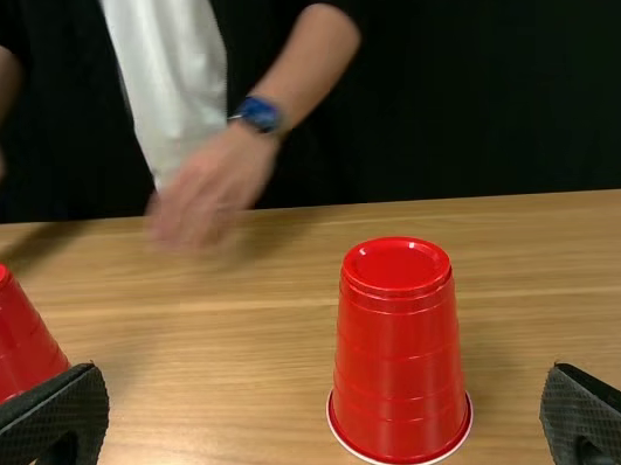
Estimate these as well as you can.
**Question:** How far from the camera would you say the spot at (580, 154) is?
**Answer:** 839 mm

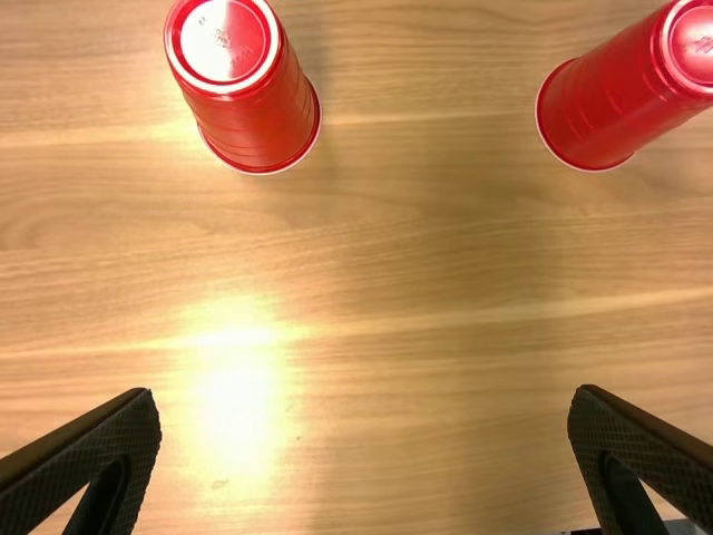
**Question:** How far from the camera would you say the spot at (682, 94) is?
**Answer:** 249 mm

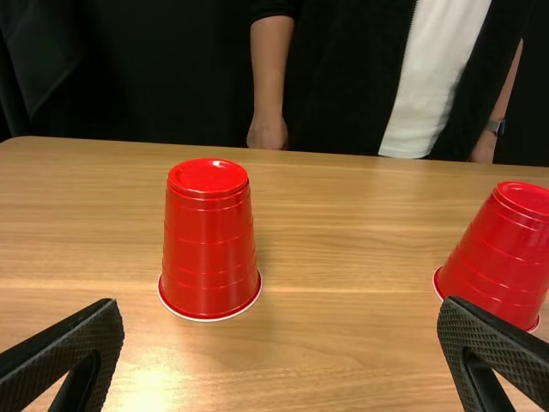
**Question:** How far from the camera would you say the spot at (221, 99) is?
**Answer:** 684 mm

